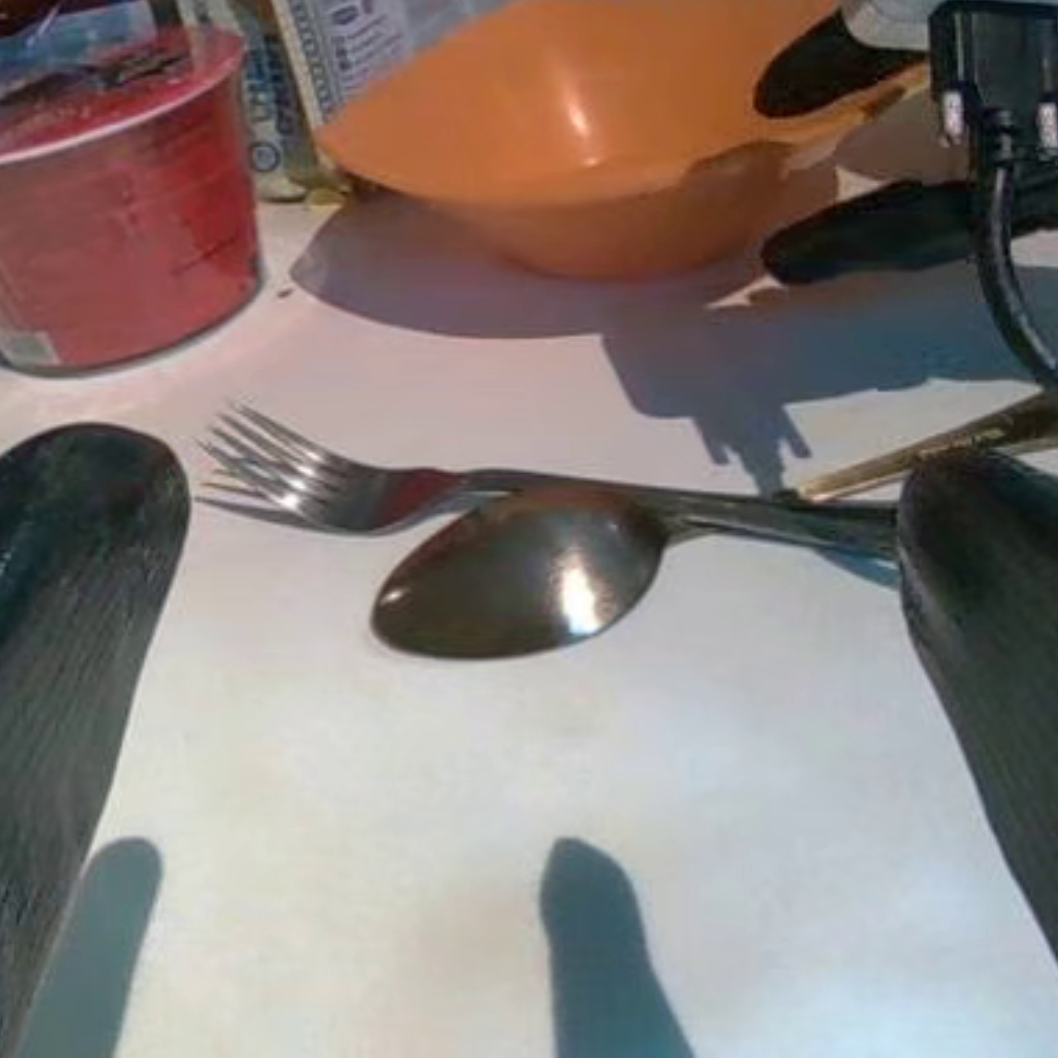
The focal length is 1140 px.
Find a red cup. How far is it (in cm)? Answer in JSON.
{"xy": [73, 184], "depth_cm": 33.3}
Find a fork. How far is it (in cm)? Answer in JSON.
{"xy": [306, 476], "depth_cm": 29.2}
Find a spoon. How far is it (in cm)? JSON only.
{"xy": [517, 573], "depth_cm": 24.7}
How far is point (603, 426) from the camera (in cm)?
29.1
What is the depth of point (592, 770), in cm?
20.1
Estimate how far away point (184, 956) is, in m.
0.184
